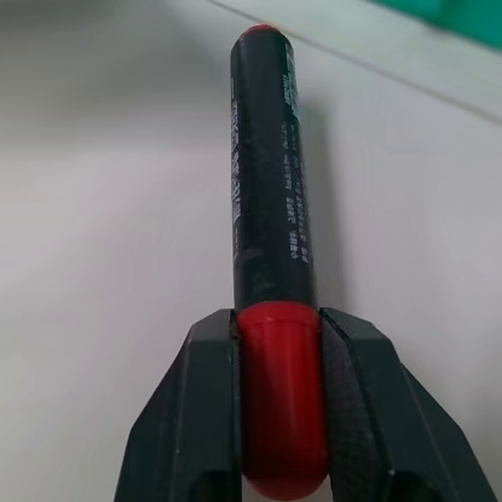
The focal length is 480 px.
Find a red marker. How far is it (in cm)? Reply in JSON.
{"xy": [283, 405], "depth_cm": 7.8}
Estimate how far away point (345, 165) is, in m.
0.145
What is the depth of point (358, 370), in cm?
6.9
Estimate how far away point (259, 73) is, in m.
0.127
